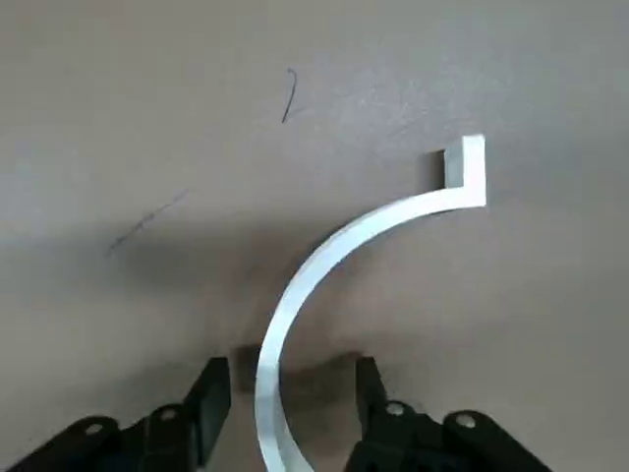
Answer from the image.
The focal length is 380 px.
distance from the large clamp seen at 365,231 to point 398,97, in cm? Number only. 5.6
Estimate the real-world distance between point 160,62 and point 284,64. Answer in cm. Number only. 4.8
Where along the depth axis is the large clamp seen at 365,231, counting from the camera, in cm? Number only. 13.6
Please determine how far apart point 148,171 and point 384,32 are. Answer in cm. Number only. 10.7
